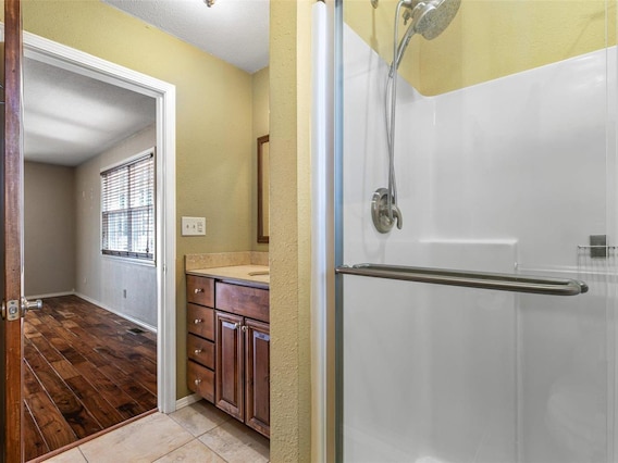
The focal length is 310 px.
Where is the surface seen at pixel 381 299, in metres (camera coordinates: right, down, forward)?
(0.27, 0.26, 1.18)

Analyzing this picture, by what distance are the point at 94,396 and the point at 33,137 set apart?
3745 mm

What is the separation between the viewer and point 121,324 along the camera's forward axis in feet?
12.7

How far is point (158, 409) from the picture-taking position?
194cm

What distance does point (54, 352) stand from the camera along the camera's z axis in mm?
2910

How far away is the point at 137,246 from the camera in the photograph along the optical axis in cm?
392

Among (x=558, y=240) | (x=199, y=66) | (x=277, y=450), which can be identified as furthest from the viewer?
(x=199, y=66)

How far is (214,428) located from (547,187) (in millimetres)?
2008

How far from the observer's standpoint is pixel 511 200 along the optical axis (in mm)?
1292

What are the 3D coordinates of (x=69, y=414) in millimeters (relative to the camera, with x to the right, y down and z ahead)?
(-1452, 1109, 1894)

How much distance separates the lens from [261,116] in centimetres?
242

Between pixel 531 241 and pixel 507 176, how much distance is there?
0.28 meters

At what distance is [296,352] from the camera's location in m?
0.94

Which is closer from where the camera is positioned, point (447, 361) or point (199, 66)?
point (447, 361)

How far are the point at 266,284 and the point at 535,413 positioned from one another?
120 cm

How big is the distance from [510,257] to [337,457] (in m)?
0.97

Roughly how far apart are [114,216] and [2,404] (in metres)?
4.25

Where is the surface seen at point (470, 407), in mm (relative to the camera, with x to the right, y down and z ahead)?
(654, 713, 1278)

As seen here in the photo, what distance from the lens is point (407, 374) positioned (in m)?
1.28

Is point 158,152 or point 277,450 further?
point 158,152

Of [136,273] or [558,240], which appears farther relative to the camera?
[136,273]

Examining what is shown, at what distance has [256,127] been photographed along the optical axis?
8.04ft

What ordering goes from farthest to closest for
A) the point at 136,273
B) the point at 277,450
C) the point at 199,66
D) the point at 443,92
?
1. the point at 136,273
2. the point at 199,66
3. the point at 443,92
4. the point at 277,450
